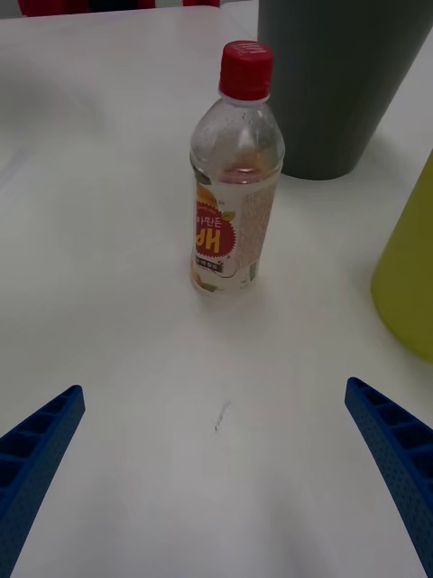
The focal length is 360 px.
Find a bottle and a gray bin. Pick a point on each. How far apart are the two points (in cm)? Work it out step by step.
Bottle: pixel (233, 176), depth ≈ 23.8 cm
Gray bin: pixel (335, 81), depth ≈ 35.9 cm
Offset in the image plane ≈ 17.7 cm
Depth offset = 35.9 − 23.8 = 12.1 cm
Total distance = √(offset in the image plane² + depth offset²) = √(17.7² + 12.1²) = 21.4 cm
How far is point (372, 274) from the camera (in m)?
0.381
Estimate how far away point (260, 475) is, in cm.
25.6
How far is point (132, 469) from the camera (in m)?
0.249
